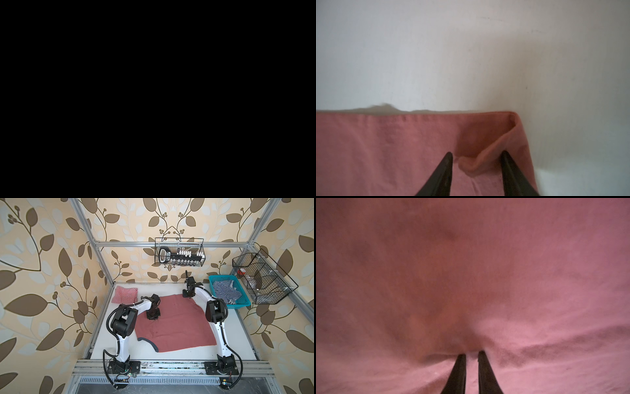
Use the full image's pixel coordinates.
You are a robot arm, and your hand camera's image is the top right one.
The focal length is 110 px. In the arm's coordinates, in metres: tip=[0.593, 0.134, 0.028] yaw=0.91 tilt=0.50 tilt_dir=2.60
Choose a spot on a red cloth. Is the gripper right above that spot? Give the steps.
Red cloth: pixel (383, 144)
Where the gripper would land: (475, 152)
Offset right in the image ≈ -0.092 m
Offset up in the image ≈ 0.006 m
Image right, in the arm's axes = (cos(yaw), sin(yaw)) = (cos(0.91), sin(0.91)) = (0.614, 0.790)
Image up, in the arm's axes = (-sin(yaw), cos(yaw)) = (-0.790, 0.614)
Move = offset right · image right + offset up · image up = -0.092 · (0.614, 0.790) + 0.006 · (-0.790, 0.614) = (-0.061, -0.069) m
New position = tip + move = (0.593, 0.134) + (-0.061, -0.069) = (0.532, 0.065) m
Distance to move = √((-0.061)² + (-0.069)²) = 0.092 m
Lined up (within 0.02 m)? 0.092 ≥ 0.02, so no
